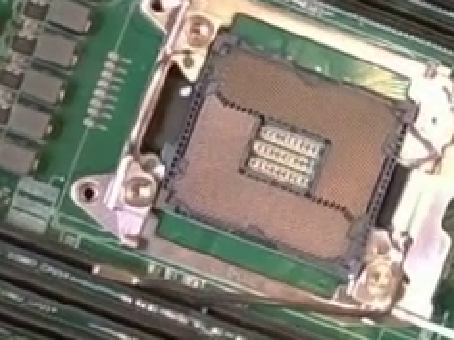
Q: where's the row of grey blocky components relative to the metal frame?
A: They're on the green board, to the left of the metal frame.
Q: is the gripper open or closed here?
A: Can't tell, no gripper fingers are visible in the photo.
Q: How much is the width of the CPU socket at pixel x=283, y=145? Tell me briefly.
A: About 5.8 cm across.
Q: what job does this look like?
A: Possibly computer hardware assembly or servicing
